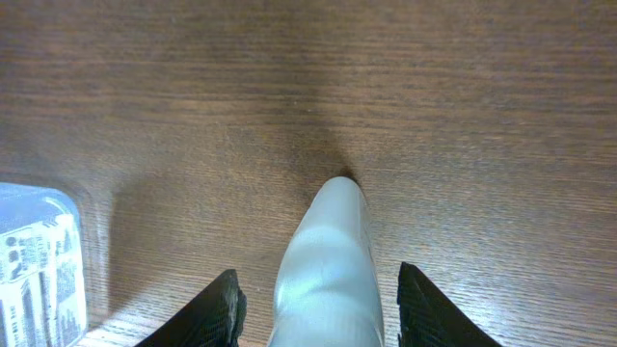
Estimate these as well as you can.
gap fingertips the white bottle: 0.7 in
